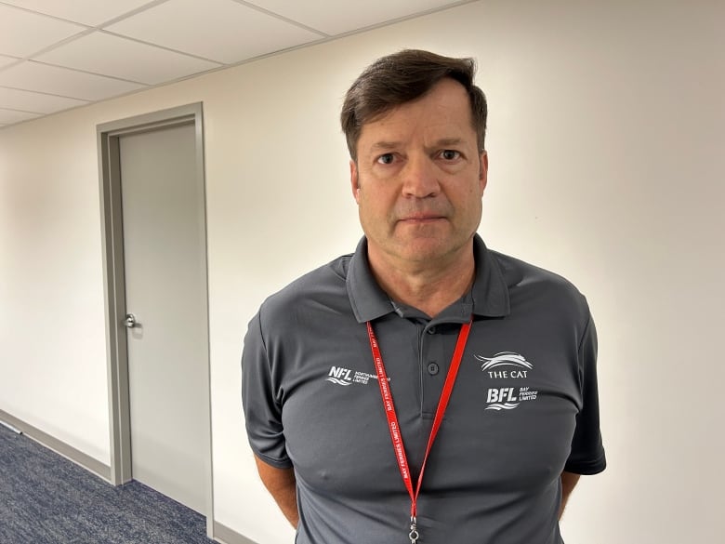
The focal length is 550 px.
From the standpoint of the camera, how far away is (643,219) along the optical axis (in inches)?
62.1

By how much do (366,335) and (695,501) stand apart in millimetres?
1190

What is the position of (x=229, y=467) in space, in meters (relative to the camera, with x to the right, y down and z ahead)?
(-0.69, 1.00, 2.84)

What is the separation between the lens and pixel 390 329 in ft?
3.45

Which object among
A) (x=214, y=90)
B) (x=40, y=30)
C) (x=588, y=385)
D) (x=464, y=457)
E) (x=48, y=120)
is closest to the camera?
(x=464, y=457)

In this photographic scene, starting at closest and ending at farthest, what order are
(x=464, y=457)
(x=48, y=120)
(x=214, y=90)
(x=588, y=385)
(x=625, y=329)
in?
(x=464, y=457)
(x=588, y=385)
(x=625, y=329)
(x=214, y=90)
(x=48, y=120)

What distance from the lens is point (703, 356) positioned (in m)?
1.52

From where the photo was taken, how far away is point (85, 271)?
364 centimetres

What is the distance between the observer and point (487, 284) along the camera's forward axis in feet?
3.56

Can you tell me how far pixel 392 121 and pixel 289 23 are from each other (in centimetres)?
121

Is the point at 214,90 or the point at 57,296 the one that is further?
the point at 57,296

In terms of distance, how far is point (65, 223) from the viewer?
3.77m

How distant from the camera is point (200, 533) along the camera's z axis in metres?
3.02

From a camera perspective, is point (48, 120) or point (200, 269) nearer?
point (200, 269)

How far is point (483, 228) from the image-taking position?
1880 mm

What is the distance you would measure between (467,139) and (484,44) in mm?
954

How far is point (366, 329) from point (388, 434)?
20cm

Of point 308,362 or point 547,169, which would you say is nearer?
point 308,362

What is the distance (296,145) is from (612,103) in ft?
4.21

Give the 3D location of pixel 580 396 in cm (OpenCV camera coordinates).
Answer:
(44, 25, 110)

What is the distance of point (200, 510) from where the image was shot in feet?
10.6

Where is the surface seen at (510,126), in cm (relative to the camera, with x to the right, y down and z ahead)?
(48, -47, 179)

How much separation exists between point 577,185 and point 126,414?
3127 mm
